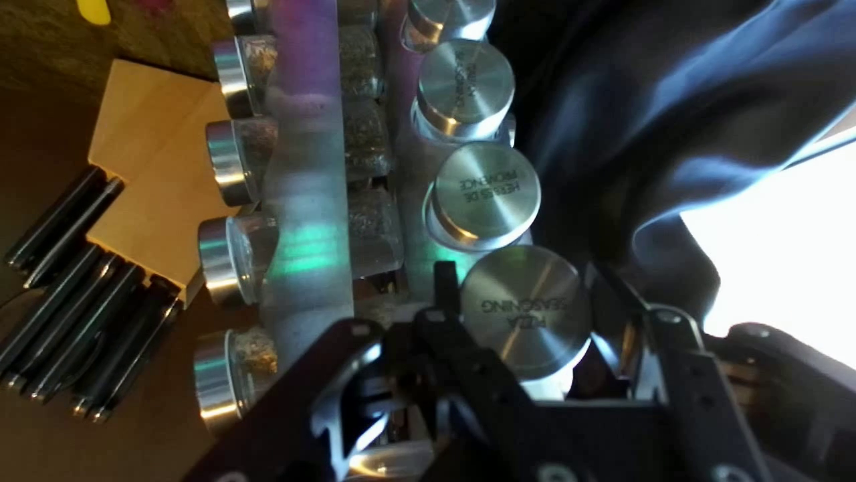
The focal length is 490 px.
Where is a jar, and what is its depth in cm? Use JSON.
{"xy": [525, 310], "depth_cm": 14.9}
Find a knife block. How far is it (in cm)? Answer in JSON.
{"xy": [154, 167], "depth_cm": 45.4}
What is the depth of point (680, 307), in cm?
38.5
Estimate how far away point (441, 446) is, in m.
0.106
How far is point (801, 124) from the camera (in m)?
0.347
